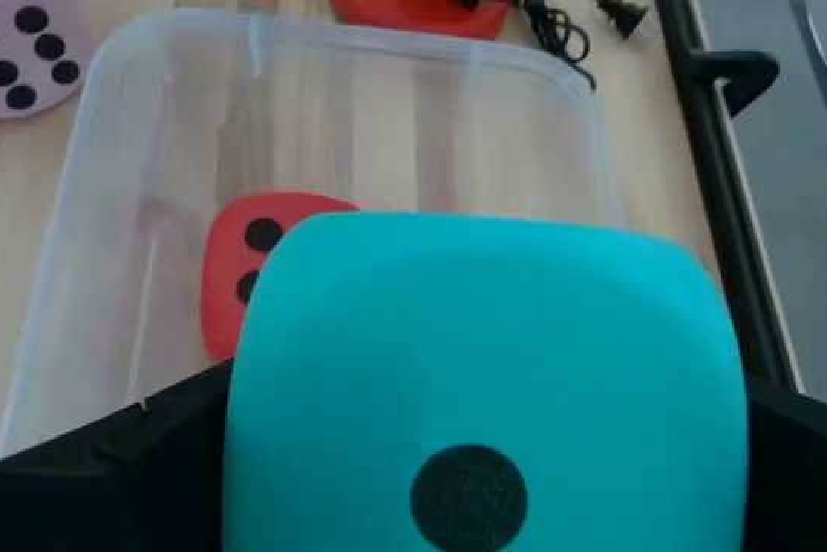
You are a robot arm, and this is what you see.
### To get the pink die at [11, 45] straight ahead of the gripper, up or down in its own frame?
Up.

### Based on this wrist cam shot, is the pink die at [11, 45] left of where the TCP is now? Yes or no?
Yes.

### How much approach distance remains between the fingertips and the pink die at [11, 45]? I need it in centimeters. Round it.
20 cm.

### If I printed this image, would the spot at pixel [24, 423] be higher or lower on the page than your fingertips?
Lower.

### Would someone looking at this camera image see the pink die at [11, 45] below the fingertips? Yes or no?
No.

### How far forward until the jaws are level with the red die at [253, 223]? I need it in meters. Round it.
0.12 m.

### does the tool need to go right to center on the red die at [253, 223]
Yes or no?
No.

